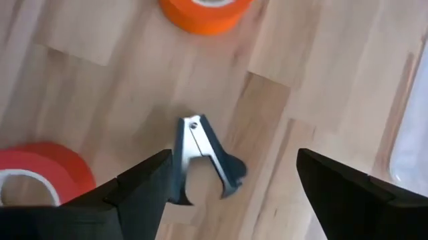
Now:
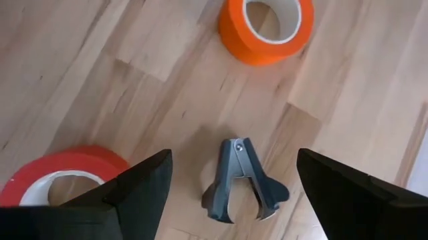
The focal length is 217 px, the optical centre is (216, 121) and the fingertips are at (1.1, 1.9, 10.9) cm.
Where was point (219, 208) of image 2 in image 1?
[175, 191]
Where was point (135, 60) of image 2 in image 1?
[69, 47]
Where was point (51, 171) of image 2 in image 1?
out of view
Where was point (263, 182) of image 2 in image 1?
[223, 159]
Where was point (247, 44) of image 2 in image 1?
[187, 12]
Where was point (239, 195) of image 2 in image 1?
[198, 175]
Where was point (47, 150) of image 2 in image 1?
out of view
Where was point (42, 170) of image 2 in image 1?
out of view
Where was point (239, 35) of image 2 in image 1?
[173, 4]
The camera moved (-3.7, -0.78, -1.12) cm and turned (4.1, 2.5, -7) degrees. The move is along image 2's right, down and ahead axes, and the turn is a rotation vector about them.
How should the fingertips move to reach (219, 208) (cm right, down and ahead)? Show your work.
Same point in image 1: (175, 191)
Lens distortion: small
Corrected for the turn = (175, 191) rotated by (-4.1, -2.5, 7) degrees = (154, 203)
Parallax in x = 154 - 219 = -65 px
Pixels from centre = 154 - 216 = -62 px
Depth = (focal length * move right - pixels from centre * move ahead) / parallax = (217 * (-3.7) - (-62) * (-1.12)) / (-65) = (-802.9 - 69.44) / (-65) = -872.34 / (-65) = 13.4 cm
Right of the camera = (x - centre x) * depth / focal length = (219 - 216) * 13.4 / 217 = 0.2 cm
Down from the camera = (y - centre y) * depth / focal length = (208 - 121) * 13.4 / 217 = 5.4 cm
Offset = (right, down, depth) - fingertips = (0.2, 5.4, 13.4) - (1.1, 1.9, 10.9) = (-0.9, 3.5, 2.5) cm
If I closed now, would that point be between the fingertips? no
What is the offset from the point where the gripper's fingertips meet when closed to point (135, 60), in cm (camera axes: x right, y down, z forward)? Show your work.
Same point in image 1: (69, 47)
Lens distortion: small
Corrected for the turn = (69, 47) rotated by (-4.1, -2.5, 7) degrees = (68, 44)
Parallax in x = 68 - 135 = -67 px
Pixels from centre = 68 - 216 = -148 px
Depth = (focal length * move right - pixels from centre * move ahead) / parallax = (217 * (-3.7) - (-148) * (-1.12)) / (-67) = (-802.9 - 165.76) / (-67) = -968.66 / (-67) = 14.5 cm
Right of the camera = (x - centre x) * depth / focal length = (135 - 216) * 14.5 / 217 = -5.4 cm
Down from the camera = (y - centre y) * depth / focal length = (60 - 121) * 14.5 / 217 = -4.1 cm
Offset = (right, down, depth) - fingertips = (-5.4, -4.1, 14.5) - (1.1, 1.9, 10.9) = (-6.5, -6.0, 3.6) cm
If I closed now, would that point be between the fingertips? no
